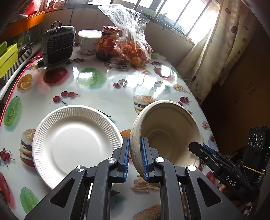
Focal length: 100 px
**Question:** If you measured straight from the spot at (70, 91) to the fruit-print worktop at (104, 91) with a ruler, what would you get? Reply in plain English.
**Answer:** I'd say 9.6cm.

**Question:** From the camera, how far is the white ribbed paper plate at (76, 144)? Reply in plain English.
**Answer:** 15.9cm from the camera.

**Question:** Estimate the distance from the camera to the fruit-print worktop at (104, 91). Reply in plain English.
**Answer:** I'd estimate 26.8cm.

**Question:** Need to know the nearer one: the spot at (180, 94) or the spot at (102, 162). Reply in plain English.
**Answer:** The spot at (102, 162) is nearer the lens.

